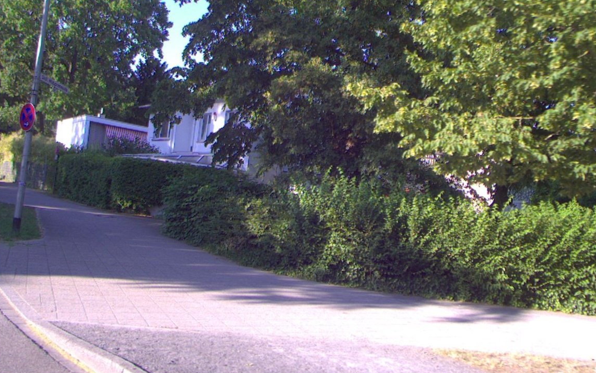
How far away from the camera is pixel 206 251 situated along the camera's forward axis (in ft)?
42.0

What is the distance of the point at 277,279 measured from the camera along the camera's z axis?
9.69 m

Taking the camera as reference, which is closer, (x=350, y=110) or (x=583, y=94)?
(x=583, y=94)

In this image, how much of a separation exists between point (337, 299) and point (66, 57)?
177 ft

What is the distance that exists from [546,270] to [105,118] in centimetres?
4942

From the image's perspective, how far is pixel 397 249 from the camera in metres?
10.1

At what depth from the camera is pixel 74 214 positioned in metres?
18.9

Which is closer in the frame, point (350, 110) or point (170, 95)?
point (350, 110)

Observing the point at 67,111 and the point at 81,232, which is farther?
the point at 67,111

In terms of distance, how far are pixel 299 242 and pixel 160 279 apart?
3.01 m

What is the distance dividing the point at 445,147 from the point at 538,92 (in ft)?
3.86

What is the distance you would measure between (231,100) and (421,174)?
15.9 ft

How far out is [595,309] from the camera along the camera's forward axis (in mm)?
9716

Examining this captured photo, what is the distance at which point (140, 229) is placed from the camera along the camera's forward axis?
16783 mm

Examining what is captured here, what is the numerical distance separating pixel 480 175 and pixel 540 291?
5.12 m

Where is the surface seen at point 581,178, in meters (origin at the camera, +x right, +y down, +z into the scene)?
(2.95, -0.07, 5.30)

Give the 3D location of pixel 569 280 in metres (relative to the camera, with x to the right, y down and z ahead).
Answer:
(5.39, 1.79, 10.03)

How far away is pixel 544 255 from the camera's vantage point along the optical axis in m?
10.0

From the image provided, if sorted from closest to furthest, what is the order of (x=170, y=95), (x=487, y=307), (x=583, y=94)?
(x=583, y=94) → (x=487, y=307) → (x=170, y=95)

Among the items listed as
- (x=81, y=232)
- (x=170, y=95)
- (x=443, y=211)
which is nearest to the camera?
(x=443, y=211)

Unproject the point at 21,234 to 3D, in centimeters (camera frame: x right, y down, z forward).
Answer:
(-606, 102, 1126)

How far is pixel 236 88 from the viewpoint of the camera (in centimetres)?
1276

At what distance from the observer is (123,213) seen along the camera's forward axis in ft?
72.2
